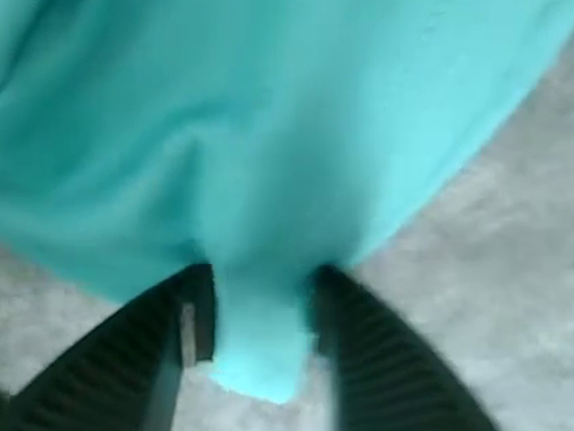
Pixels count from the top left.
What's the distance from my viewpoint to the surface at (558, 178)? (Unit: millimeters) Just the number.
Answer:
127
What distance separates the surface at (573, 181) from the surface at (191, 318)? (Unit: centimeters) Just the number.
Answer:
7.9
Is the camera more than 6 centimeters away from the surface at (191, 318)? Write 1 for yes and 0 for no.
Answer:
1
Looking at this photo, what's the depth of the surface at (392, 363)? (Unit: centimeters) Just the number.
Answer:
10.3
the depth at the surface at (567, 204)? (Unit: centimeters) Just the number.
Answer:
13.0
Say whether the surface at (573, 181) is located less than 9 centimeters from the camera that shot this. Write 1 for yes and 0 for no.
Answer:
0
